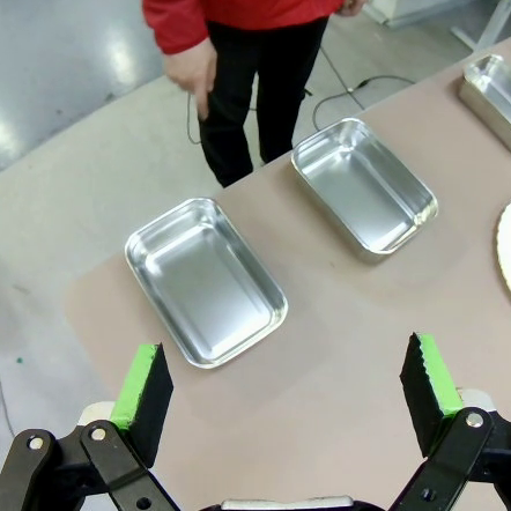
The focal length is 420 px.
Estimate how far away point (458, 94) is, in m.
0.660
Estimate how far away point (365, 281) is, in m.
0.525
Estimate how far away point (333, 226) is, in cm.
55.3
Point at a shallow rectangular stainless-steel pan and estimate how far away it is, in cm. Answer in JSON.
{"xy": [378, 204], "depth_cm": 56.8}
